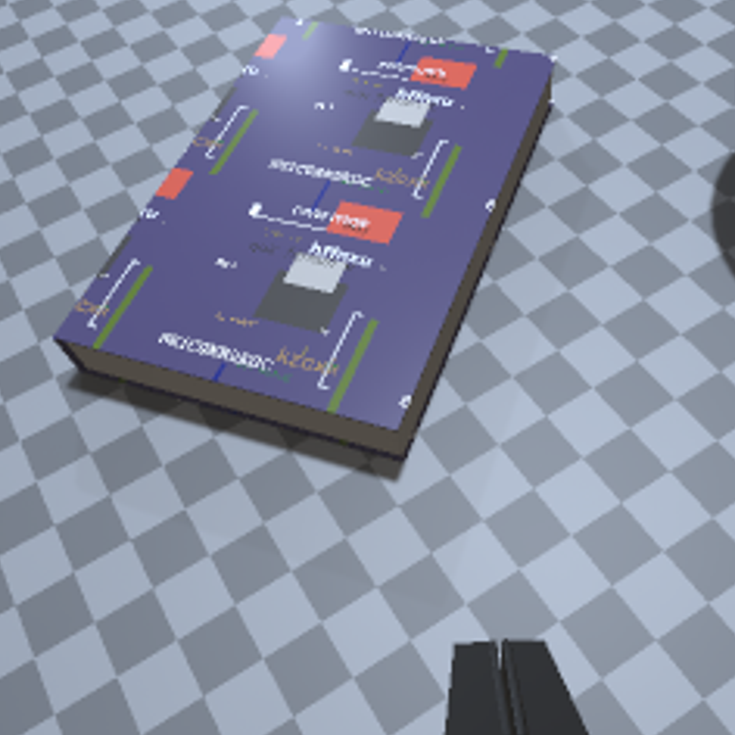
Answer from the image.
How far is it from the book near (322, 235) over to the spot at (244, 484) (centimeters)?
10.1cm
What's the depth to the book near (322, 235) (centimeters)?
30.3cm
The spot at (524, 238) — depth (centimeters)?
31.8cm
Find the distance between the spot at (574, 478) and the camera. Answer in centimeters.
25.1cm
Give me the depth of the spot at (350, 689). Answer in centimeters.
22.2cm
